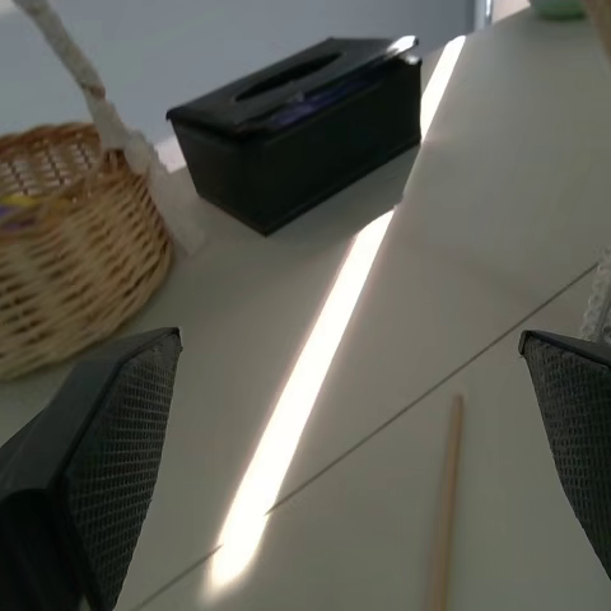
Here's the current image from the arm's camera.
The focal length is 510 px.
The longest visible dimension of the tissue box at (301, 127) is 23.0 centimetres.
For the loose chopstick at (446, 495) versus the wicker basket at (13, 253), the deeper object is the wicker basket.
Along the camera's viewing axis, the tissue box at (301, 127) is 40.5 centimetres out.
